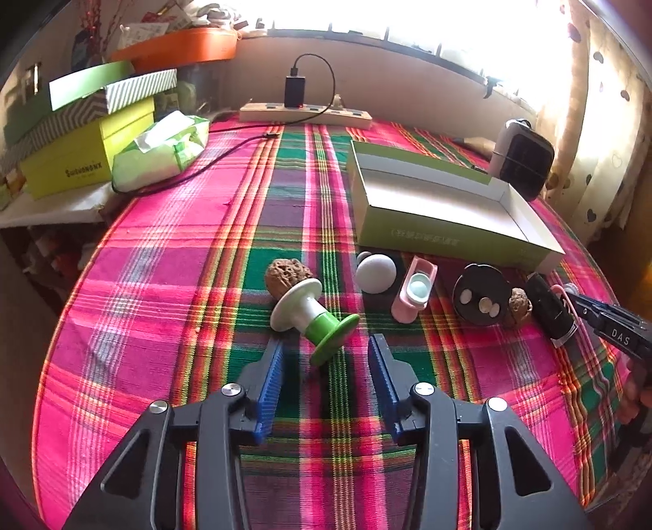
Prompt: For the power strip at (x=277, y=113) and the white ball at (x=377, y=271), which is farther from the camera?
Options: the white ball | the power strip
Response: the power strip

